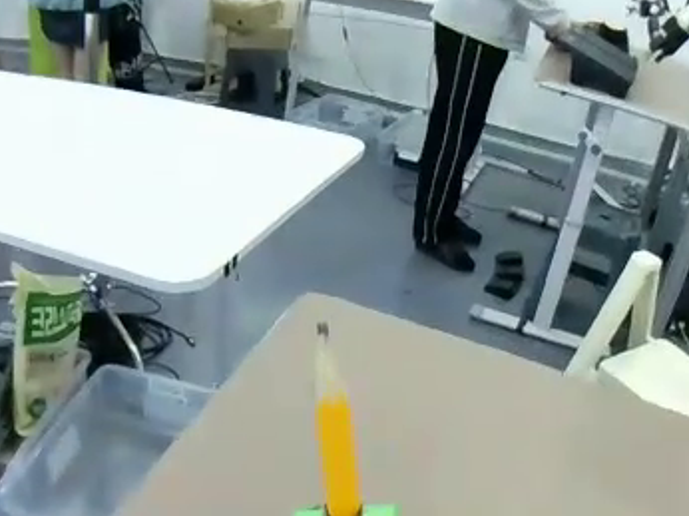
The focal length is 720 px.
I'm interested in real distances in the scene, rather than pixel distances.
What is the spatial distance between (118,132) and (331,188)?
2.215m

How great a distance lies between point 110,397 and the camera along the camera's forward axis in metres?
1.731

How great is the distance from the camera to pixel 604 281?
9.489ft

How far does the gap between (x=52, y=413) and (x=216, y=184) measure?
871 mm

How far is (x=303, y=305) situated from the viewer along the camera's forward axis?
0.803m

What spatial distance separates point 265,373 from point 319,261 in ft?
7.000

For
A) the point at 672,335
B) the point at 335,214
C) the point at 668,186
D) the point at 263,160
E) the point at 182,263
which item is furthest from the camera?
the point at 335,214

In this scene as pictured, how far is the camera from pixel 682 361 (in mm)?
1195

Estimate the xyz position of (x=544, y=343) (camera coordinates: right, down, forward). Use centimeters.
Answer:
(72.4, 29.9, 253.2)

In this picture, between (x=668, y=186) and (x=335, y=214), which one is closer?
(x=668, y=186)

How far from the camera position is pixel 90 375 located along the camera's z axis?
187.7 cm

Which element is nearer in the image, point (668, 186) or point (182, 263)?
point (182, 263)

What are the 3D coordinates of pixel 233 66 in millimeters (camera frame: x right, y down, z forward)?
(-635, -1123, 4095)

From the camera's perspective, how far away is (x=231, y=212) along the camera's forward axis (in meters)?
1.000

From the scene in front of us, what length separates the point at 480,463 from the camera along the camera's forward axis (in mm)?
617

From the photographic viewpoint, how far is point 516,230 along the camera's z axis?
3319 mm

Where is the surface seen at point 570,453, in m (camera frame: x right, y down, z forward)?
(0.215, 0.180, 0.643)

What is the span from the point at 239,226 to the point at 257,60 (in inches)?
131.44

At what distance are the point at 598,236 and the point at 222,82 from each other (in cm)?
235.7

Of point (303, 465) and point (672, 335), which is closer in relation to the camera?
point (303, 465)

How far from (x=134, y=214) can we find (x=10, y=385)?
92.1 centimetres

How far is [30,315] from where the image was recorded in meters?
1.586

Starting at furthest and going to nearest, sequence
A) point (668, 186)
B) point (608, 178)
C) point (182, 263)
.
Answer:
point (608, 178) > point (668, 186) > point (182, 263)
